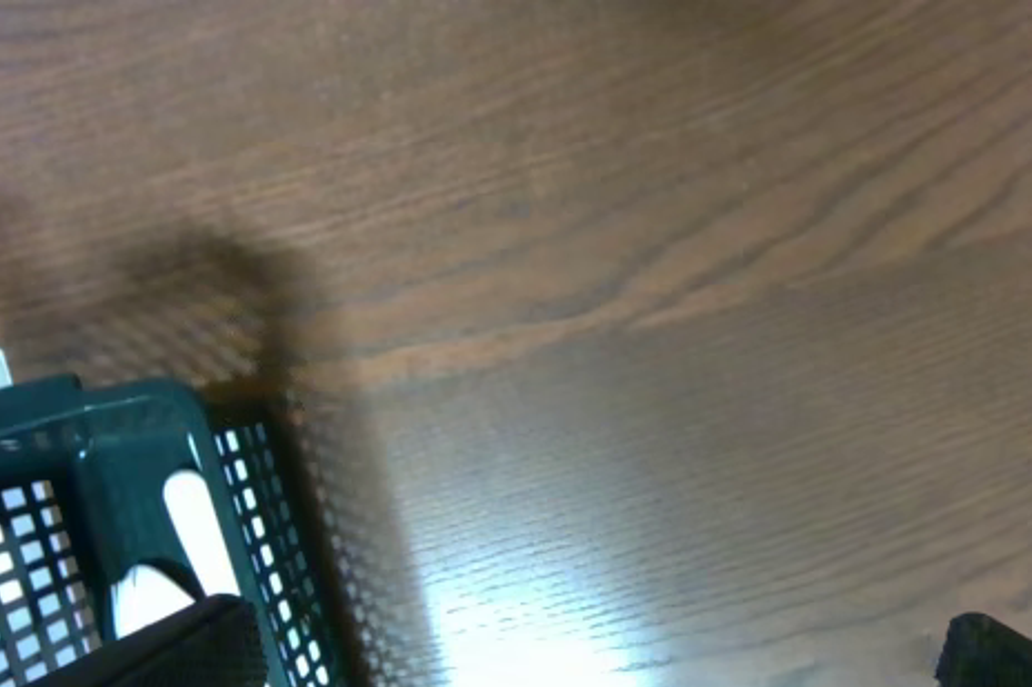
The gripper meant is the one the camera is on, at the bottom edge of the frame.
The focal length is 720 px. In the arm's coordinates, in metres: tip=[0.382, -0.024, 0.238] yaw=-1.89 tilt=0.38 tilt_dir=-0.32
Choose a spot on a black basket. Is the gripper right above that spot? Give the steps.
Black basket: at (30, 514)
Spot straight below the gripper: (596, 446)
Offset right in the picture: about -0.251 m
Offset up in the picture: about -0.029 m
Picture right, in the arm's axes = (cos(yaw), sin(yaw)) = (cos(-1.89), sin(-1.89)) = (-0.314, -0.949)
Picture up, in the arm's axes = (-sin(yaw), cos(yaw)) = (0.949, -0.314)
Move = offset right * picture right + offset up * picture up = -0.251 * (-0.314, -0.949) + (-0.029) * (0.949, -0.314) = (0.051, 0.247) m
Target = tip + move = (0.382, -0.024) + (0.051, 0.247) = (0.433, 0.223) m
Distance to move = sqrt(0.051^2 + 0.247^2) = 0.252 m
Lined up (within 0.02 m)? 0.252 >= 0.02, so no
